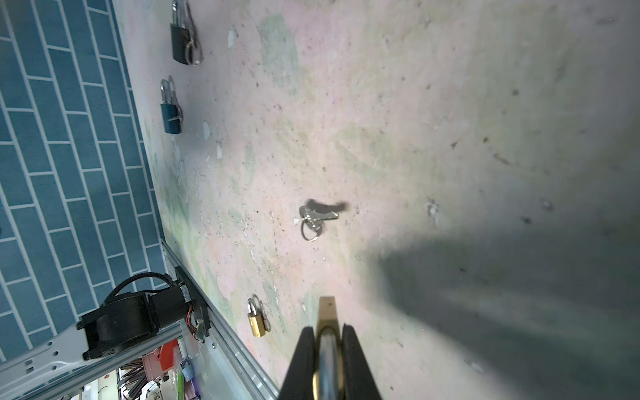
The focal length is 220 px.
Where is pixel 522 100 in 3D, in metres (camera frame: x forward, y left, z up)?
(0.063, -0.055, 0.029)

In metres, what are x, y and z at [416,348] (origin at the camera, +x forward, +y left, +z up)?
(0.103, -0.041, -0.059)

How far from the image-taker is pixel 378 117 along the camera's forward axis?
0.094 meters

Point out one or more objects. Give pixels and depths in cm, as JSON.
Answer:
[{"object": "blue padlock", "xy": [170, 111], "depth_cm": 29.3}, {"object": "black padlock", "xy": [181, 37], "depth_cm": 21.3}, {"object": "loose brass padlock", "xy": [257, 320], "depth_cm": 22.1}, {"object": "held padlock", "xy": [327, 308], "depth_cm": 9.6}, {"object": "key", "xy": [313, 220], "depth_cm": 13.4}]

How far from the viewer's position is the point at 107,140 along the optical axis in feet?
1.887

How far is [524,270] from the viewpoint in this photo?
7.0cm

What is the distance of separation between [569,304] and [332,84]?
114 millimetres

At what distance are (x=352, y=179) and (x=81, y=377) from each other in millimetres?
972

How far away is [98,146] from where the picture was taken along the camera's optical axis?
56.7 cm

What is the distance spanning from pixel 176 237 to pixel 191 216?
19.2 cm

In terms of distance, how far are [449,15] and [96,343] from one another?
0.544m

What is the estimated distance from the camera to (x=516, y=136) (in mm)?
65

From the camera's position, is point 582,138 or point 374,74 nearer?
point 582,138

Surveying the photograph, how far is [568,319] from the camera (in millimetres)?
64

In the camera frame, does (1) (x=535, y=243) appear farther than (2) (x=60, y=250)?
No

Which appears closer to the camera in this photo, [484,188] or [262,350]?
[484,188]

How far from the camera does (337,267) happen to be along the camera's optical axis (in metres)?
0.131

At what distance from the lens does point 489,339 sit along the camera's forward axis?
81mm
